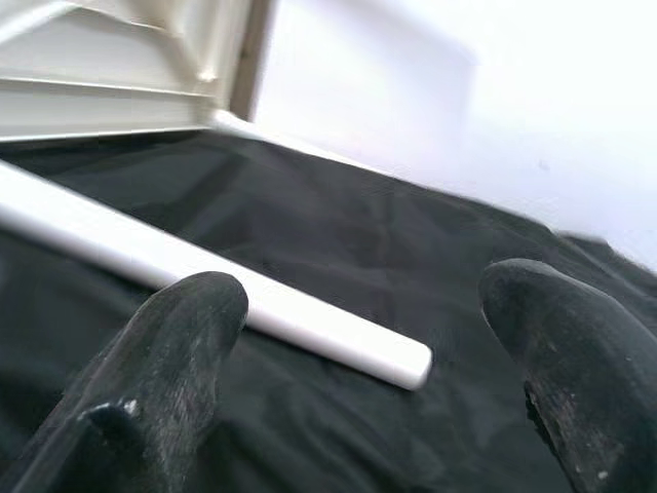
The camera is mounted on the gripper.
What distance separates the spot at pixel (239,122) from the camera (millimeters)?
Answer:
701 mm from the camera.
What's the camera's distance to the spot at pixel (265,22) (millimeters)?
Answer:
705 mm or so.
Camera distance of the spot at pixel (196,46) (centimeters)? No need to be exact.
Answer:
I'd say 60 cm.
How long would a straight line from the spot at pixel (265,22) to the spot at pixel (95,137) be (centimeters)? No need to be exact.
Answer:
Close to 39 cm.
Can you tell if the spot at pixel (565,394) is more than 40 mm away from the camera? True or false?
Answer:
true
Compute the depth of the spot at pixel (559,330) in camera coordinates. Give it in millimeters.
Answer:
That's 72 mm.
